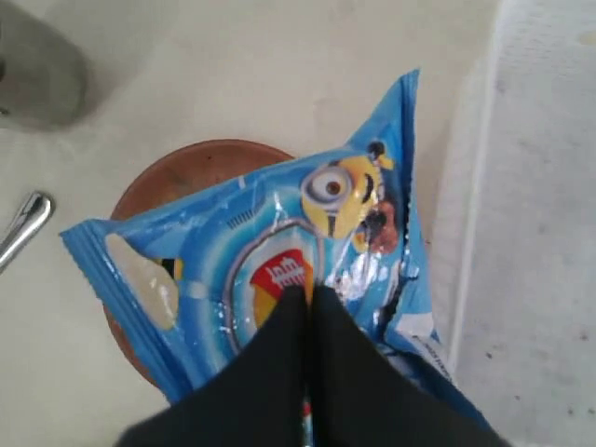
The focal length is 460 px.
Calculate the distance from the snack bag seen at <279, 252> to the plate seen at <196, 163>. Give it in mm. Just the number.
143
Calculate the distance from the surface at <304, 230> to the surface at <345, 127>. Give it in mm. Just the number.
146
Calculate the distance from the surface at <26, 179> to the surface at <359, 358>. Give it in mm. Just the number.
272
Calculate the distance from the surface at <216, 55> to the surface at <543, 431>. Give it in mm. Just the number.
283
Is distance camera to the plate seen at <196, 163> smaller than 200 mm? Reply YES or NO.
NO
